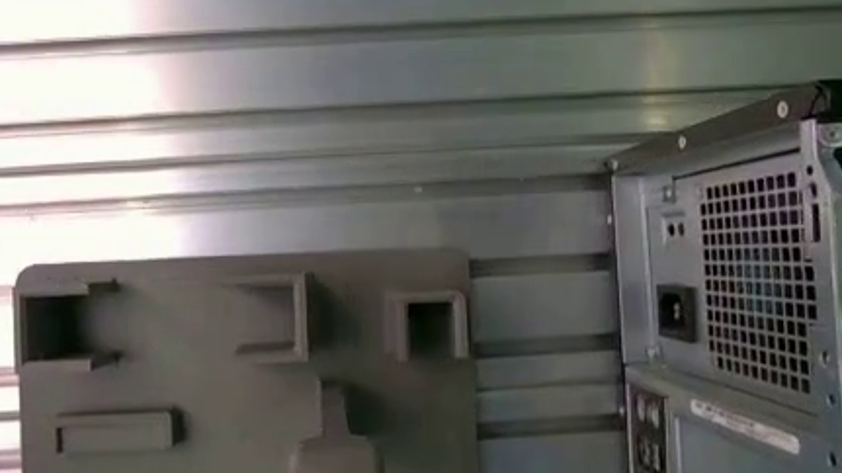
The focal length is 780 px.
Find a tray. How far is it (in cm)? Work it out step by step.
Location: (227, 421)
Endpoints: (22, 466), (475, 442)
Span in pixels = sqrt((475 - 22)^2 + (466 - 442)^2) = 454 px
True span ≈ 21.6 cm
Distance = focal length * true span / span in pixels = 780 * 21.6 / 454 = 37.1 cm
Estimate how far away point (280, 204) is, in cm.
37.9
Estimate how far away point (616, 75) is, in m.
0.385
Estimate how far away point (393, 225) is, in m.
0.380
